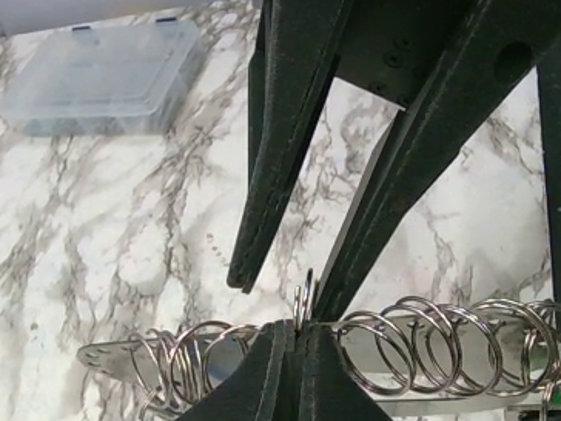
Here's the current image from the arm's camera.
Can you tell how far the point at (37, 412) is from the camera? Roughly 0.463m
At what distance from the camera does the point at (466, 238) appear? Roughly 0.442m
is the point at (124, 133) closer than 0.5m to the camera No
